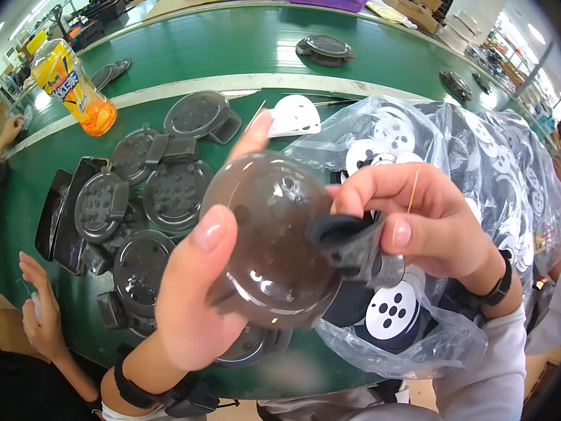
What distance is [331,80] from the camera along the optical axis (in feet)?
0.962

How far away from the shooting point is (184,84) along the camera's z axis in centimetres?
27.9

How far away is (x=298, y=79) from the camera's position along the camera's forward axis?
0.949 feet

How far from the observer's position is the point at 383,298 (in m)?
0.178

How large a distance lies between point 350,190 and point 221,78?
0.296 m

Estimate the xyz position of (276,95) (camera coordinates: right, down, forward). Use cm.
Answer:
(-0.4, -16.1, 27.5)

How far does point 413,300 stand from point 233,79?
1.237 ft

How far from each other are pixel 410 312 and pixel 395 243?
0.165 m

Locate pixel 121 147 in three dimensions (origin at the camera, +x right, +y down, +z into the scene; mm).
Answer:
(-223, -89, 235)

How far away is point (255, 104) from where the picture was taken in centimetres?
27.0

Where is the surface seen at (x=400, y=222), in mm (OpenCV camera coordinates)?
(49, 5, 79)

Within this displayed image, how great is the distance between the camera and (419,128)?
0.247m

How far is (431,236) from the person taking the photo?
8.2 cm

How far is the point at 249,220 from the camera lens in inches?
3.76

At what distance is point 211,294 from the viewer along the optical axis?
0.077 m
